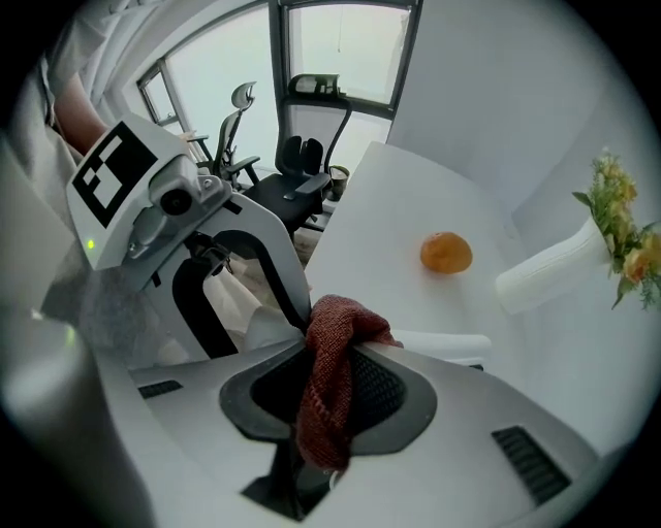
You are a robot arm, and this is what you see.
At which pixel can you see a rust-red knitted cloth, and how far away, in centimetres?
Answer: (324, 383), 8.0 cm
